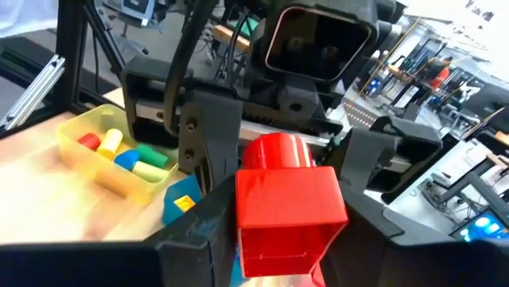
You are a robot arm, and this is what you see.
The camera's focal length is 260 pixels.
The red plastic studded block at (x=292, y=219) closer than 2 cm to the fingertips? No
